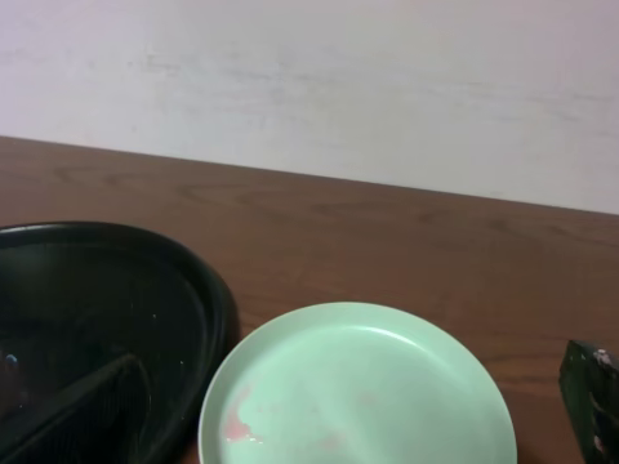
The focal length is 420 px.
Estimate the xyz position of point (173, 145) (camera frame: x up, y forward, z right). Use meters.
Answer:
(0.136, 0.671, -0.211)

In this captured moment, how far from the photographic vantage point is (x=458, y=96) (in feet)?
1.751

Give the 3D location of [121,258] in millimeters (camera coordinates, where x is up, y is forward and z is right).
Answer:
(-26, 432, -186)

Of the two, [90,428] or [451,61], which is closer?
[90,428]

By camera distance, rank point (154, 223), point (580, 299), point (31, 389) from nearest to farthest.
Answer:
point (31, 389) → point (580, 299) → point (154, 223)

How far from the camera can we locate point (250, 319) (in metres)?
0.365

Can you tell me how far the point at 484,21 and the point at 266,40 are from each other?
0.914 feet

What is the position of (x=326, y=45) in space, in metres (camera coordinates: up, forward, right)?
(0.245, 0.547, 0.024)

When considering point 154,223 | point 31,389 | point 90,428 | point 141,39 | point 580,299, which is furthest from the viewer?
point 141,39

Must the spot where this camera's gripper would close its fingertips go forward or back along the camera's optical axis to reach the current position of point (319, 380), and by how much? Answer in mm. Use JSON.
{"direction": "forward", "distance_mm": 200}

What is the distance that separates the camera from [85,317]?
0.358 metres

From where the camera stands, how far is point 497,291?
1.317 feet

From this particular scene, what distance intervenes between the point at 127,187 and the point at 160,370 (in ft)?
1.147

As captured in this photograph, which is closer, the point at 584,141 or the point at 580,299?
the point at 580,299

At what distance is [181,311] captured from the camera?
364mm

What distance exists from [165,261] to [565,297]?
0.397 meters

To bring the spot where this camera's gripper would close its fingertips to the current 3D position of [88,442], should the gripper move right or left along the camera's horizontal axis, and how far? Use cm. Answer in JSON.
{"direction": "left", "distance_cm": 4.8}

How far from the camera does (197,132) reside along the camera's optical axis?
651 millimetres

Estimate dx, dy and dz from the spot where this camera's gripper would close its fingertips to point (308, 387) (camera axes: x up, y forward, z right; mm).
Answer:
(-73, 195, -7)

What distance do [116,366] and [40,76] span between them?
745mm

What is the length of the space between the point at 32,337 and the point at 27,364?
29mm

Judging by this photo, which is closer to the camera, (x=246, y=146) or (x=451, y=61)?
(x=451, y=61)

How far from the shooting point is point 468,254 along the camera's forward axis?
18.09 inches

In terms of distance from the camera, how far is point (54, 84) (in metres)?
0.674

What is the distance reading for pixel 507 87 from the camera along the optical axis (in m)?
0.512

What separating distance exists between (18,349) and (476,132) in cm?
54.2

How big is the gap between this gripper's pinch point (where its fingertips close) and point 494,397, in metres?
0.211
